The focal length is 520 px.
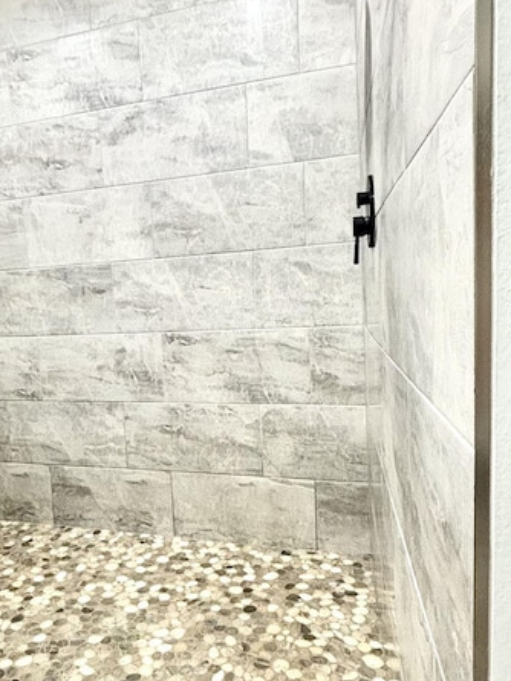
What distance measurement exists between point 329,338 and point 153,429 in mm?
801

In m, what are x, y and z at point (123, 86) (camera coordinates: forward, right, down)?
(2.02, -0.54, -0.99)

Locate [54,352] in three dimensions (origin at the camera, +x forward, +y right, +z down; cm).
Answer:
(218, -90, 6)

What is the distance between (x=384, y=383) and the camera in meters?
1.14

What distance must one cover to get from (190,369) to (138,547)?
2.50ft

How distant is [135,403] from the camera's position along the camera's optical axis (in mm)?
2134

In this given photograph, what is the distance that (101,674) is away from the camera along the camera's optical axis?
1309 mm

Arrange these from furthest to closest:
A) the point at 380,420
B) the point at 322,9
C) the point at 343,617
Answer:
1. the point at 322,9
2. the point at 343,617
3. the point at 380,420

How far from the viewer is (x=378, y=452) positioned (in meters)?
1.37

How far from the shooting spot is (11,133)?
2114 mm

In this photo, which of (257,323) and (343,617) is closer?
(343,617)

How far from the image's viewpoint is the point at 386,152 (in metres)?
1.03

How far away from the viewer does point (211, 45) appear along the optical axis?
1965mm

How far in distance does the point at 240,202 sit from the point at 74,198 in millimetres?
705

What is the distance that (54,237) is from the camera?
6.97 feet

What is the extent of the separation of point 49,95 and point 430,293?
2.04m

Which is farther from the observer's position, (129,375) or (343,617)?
(129,375)

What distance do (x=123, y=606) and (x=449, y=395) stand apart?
1.51 m

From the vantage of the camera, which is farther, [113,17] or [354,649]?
[113,17]

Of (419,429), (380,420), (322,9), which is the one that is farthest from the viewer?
(322,9)

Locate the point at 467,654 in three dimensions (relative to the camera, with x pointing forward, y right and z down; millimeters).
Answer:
(451, 168, 259)

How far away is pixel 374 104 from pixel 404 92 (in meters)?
0.52

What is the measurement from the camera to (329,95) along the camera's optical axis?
1907 millimetres
